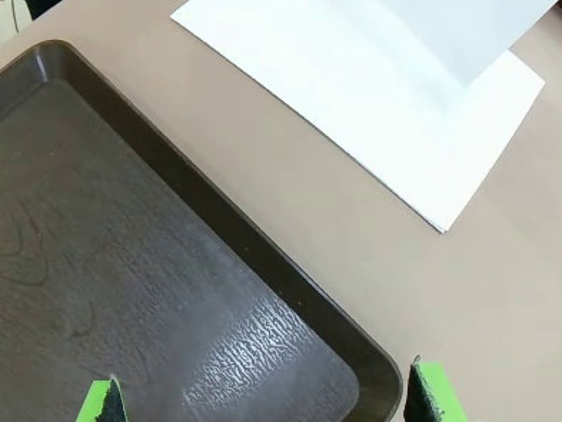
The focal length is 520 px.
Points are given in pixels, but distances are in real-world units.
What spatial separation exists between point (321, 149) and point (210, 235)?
0.366 feet

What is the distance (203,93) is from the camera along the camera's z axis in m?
0.407

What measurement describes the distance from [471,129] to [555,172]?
9.4 centimetres

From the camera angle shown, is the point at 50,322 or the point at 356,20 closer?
the point at 50,322

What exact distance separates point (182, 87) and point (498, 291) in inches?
11.92

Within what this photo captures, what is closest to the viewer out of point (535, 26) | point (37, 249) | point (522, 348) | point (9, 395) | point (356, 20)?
point (9, 395)

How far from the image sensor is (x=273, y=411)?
0.334m

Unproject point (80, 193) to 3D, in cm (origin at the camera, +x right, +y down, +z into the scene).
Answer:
(-14.8, -1.3, 36.4)

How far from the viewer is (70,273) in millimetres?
344

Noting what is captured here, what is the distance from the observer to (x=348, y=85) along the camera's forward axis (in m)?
0.428

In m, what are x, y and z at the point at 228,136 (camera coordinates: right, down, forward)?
(-0.041, -0.058, 0.398)

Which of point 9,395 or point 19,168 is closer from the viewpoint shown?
point 9,395

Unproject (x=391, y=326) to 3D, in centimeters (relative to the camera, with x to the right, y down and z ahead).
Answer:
(8.2, 8.4, 36.8)

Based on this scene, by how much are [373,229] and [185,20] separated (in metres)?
0.241

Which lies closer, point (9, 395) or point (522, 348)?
point (9, 395)

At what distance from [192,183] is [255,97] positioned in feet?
0.308

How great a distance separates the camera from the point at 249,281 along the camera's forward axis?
1.182 feet

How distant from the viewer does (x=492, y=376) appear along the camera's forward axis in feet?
1.199

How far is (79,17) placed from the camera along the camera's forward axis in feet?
1.375

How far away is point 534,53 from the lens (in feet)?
1.569

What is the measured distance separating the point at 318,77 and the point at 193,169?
0.456ft

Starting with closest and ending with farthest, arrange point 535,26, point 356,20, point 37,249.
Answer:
point 37,249 → point 356,20 → point 535,26

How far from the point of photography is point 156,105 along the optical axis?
1.309 feet
